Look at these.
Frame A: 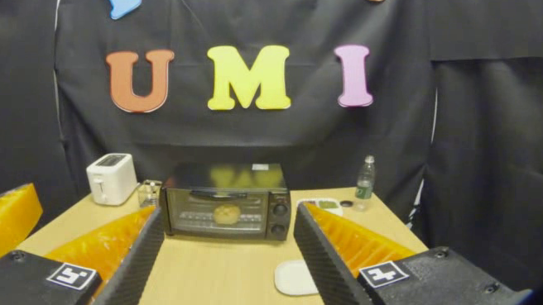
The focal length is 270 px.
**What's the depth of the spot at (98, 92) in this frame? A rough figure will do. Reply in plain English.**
Close to 38 inches.

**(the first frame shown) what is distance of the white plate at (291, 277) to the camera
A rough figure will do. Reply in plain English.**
24 inches or so.

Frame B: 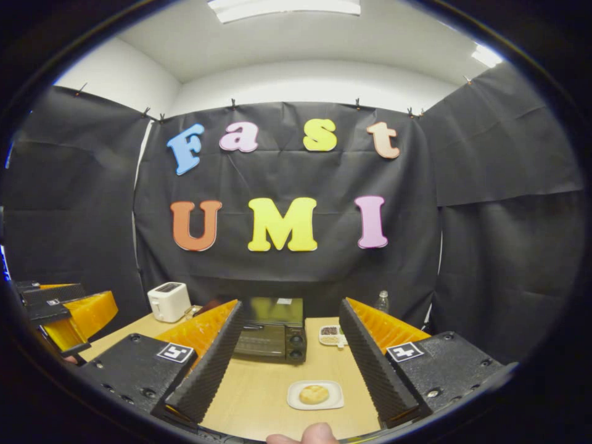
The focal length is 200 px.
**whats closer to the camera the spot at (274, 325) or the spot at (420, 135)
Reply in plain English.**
It looks like the spot at (274, 325) is nearer.

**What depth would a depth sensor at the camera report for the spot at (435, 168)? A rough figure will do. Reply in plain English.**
It's roughly 39 inches from the lens.

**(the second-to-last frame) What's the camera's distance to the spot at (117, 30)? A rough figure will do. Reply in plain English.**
About 36 inches from the camera.

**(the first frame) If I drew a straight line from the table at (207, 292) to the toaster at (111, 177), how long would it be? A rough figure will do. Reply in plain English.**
approx 22 inches

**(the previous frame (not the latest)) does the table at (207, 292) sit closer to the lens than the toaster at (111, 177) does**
Yes.

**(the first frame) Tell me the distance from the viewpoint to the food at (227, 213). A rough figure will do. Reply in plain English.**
Close to 28 inches.

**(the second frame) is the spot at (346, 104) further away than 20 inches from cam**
Yes.

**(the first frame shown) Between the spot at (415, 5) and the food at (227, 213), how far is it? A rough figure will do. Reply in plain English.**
About 56 inches apart.

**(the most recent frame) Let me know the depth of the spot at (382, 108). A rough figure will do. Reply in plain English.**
It's 44 inches away.

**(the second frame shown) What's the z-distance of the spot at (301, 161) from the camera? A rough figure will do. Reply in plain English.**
Depth: 42 inches.

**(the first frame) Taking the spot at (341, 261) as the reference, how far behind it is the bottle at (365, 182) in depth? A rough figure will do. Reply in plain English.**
The bottle at (365, 182) is 31 inches farther back.

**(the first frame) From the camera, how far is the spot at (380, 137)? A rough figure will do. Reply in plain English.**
Depth: 47 inches.

